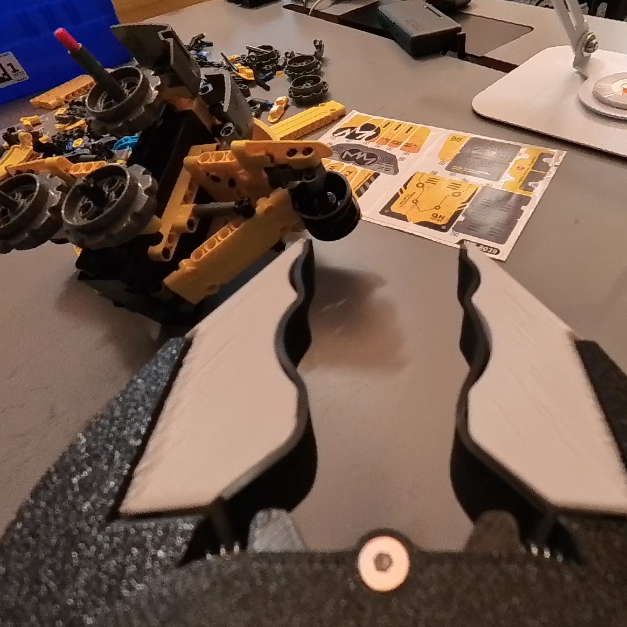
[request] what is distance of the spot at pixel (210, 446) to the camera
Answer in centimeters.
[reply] Its depth is about 7.6 cm.
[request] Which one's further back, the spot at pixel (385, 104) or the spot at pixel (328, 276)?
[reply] I'd go with the spot at pixel (385, 104).
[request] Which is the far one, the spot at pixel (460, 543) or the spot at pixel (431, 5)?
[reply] I think the spot at pixel (431, 5).
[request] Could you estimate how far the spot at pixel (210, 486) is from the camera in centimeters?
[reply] Looks like 7.0 cm.
